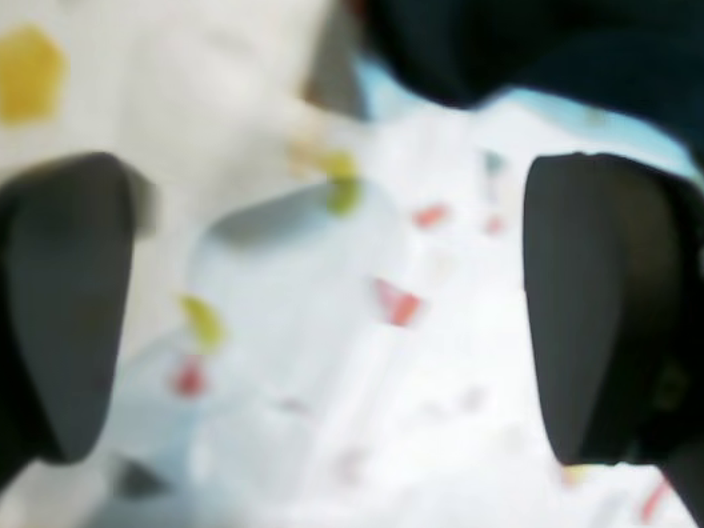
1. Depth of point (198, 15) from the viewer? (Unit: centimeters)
11.7cm
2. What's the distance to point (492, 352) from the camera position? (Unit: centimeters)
15.5cm
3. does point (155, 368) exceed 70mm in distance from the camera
yes
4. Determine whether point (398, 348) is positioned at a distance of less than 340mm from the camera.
yes
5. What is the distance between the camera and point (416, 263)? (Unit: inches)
5.6in
